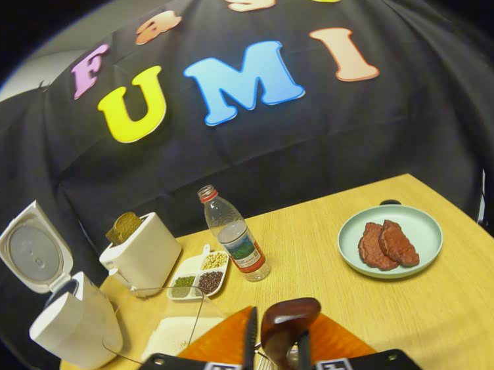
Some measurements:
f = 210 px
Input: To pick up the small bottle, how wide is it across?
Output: Close to 2.4 inches.
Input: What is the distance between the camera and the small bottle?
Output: It's about 14.0 inches away.
